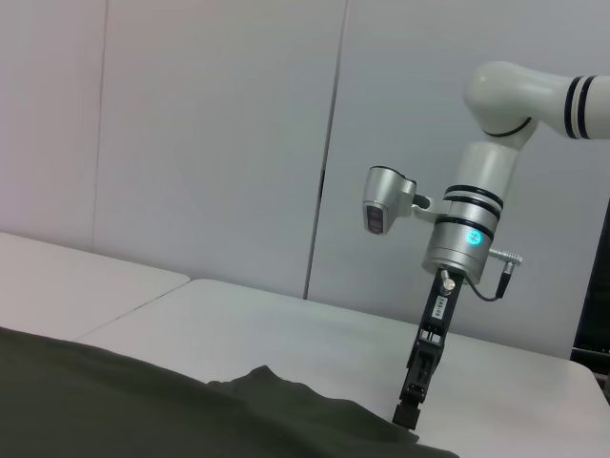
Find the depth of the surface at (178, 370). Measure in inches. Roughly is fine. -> Its depth is about 24 inches.
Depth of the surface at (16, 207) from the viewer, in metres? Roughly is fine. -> Depth: 1.02 metres.
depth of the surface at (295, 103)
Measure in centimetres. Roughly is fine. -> About 86 centimetres.
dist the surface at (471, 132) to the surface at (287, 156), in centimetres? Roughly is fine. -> Somewhere around 27 centimetres.
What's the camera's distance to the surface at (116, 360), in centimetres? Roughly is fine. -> 59 centimetres or so.
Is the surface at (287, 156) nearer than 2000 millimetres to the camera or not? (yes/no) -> Yes.
